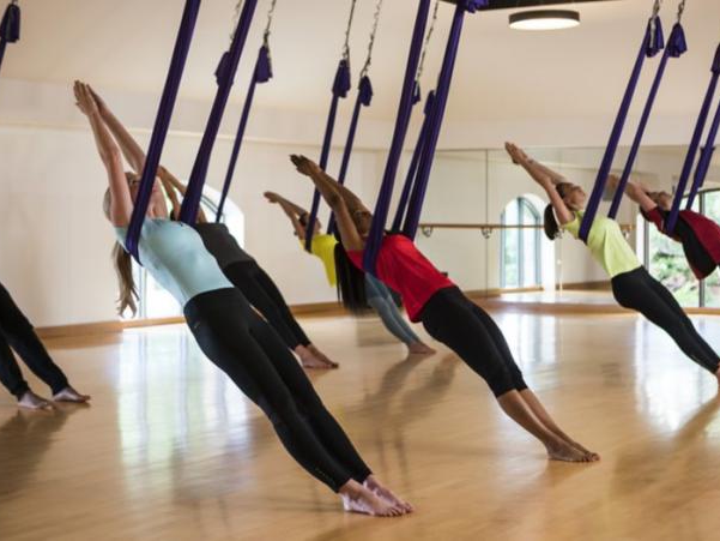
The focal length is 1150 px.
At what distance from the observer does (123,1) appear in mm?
9598

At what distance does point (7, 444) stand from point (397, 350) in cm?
441

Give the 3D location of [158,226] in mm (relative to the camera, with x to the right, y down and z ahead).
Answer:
(-703, -155, 4031)

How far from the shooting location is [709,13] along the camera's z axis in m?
10.8

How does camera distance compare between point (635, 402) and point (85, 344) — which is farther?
point (85, 344)

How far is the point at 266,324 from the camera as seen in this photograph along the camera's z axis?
403cm

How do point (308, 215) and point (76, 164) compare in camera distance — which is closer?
point (308, 215)

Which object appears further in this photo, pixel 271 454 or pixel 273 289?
pixel 273 289

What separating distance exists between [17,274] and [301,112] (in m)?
3.80

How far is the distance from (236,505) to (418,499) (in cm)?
65

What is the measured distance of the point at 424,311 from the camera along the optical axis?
4.70 meters

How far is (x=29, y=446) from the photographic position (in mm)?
5222

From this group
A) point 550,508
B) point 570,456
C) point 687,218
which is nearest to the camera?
point 550,508

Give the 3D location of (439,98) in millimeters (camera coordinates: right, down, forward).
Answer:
(335, -727, 4900)

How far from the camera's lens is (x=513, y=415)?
4.68 meters

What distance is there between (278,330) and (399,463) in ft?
10.1

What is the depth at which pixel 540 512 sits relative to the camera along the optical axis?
390 cm

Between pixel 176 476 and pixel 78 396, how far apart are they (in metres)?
2.15

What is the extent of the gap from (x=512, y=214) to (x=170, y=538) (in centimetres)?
1285

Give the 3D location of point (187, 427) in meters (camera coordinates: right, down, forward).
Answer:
(-0.85, 0.77, 5.69)

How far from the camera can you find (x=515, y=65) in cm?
1225

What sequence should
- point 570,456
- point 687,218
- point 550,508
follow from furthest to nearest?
point 687,218 > point 570,456 > point 550,508

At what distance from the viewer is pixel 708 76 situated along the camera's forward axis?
11958mm
